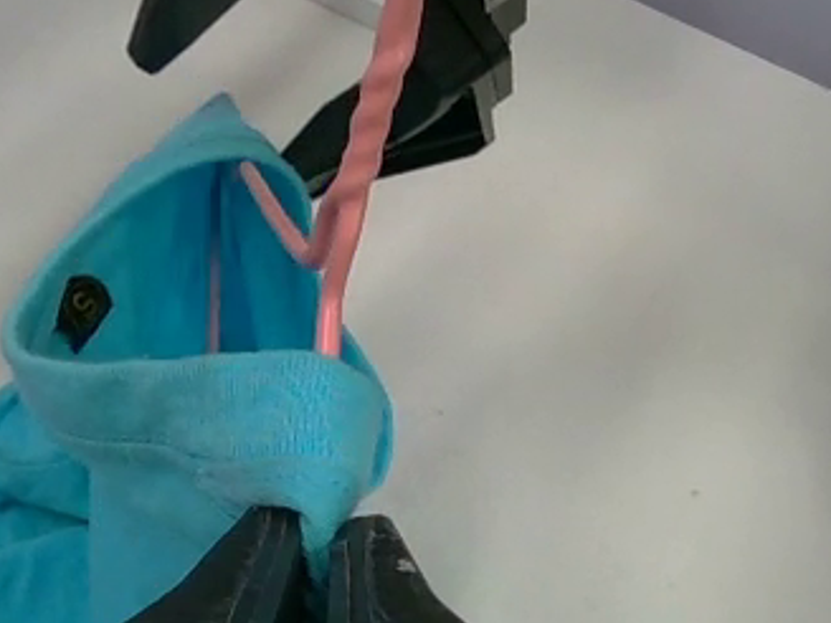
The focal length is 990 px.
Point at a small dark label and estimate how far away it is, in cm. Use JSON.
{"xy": [89, 302], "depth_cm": 18.3}
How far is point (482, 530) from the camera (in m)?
0.451
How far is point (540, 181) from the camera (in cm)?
58.4
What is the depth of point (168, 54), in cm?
30.6
